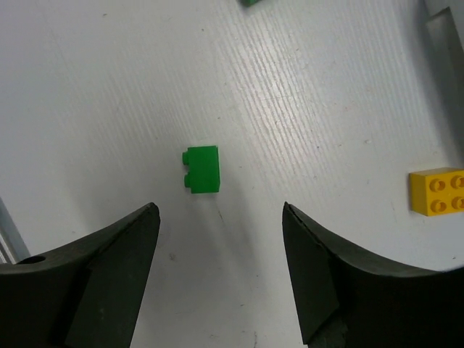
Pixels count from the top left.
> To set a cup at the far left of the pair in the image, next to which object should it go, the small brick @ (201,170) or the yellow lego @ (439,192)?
the small brick
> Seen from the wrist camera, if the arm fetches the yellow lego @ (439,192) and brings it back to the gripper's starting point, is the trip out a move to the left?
no
